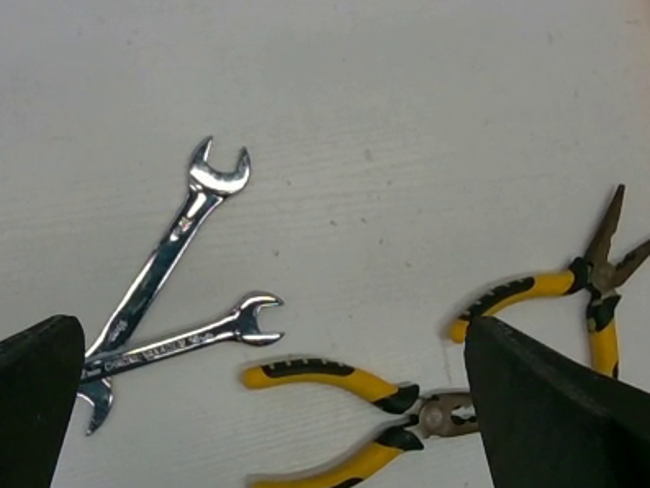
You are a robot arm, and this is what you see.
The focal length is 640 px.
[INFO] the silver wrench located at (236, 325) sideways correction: Left by 26 mm.
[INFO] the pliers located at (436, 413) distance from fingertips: 222 mm.
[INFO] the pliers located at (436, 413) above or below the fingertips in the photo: Below.
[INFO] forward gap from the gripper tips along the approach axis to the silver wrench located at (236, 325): 104 mm.
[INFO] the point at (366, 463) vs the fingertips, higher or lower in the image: Lower.
